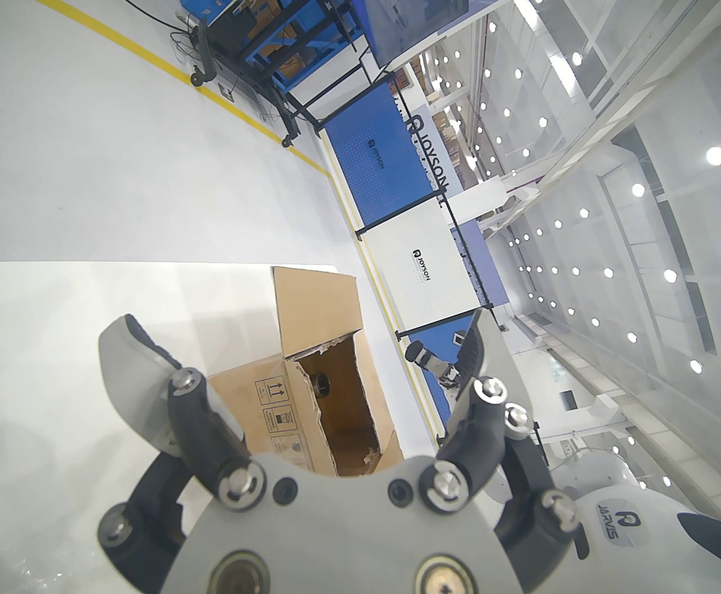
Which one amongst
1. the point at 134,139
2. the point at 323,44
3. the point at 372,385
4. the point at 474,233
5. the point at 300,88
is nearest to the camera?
the point at 372,385

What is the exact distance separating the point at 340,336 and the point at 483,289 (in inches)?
114.28

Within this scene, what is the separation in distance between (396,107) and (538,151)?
3.58 m

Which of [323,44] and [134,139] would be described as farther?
[323,44]

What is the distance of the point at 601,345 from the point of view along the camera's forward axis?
546.2cm

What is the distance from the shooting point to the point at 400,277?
10.594ft

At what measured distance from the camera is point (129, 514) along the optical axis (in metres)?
0.06

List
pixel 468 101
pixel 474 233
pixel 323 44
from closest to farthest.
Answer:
pixel 323 44 → pixel 474 233 → pixel 468 101

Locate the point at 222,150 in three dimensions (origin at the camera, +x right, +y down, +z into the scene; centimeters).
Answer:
(-76.2, -94.6, 164.7)

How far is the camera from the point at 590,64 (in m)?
3.19

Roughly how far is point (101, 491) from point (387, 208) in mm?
3298

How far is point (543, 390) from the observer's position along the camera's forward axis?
560.7 centimetres

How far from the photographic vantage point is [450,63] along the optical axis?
5065 mm

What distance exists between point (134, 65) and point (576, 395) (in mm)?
7802

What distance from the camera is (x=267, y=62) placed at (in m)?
2.23

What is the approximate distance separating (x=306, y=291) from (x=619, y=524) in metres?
0.58

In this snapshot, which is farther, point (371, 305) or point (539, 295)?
point (539, 295)

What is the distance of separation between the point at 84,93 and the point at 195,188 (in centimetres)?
54.7

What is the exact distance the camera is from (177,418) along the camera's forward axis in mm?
68

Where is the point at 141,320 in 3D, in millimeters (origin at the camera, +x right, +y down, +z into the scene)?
(-271, 26, 351)

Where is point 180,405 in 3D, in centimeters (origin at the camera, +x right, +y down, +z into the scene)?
(-4.3, 2.7, 6.9)

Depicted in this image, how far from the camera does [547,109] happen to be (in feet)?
13.37
